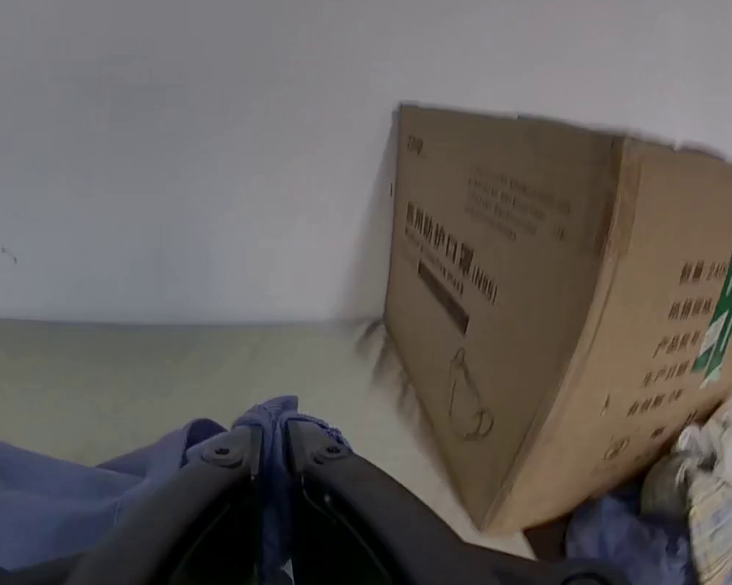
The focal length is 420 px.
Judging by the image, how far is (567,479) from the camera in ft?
1.476

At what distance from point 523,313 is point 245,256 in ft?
2.076

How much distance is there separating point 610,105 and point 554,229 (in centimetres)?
83.7

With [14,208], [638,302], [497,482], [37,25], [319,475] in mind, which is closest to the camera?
[319,475]

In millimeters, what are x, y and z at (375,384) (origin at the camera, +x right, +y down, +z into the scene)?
(21, 171, 769)

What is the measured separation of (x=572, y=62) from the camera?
2.780 ft

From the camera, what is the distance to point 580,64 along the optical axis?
854 millimetres

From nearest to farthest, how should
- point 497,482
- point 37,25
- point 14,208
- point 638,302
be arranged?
point 638,302 → point 497,482 → point 37,25 → point 14,208

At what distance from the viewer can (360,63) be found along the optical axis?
2.488 ft

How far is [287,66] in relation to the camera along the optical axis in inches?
28.64

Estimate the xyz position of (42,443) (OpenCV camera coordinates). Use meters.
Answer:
(-0.487, 0.256, 0.487)

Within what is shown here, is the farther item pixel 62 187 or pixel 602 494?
pixel 62 187

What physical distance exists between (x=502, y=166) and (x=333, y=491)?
0.449 m

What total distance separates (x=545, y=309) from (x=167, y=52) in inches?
30.97

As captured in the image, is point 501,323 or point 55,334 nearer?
point 501,323

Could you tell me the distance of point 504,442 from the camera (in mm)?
464

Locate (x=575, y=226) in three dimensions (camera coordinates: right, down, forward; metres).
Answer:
(0.188, -0.053, 0.343)

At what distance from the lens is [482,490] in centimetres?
50.0

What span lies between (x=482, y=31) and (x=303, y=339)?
0.781m

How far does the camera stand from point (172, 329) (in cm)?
86.3

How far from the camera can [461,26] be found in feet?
2.502

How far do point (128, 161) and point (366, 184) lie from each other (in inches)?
20.23
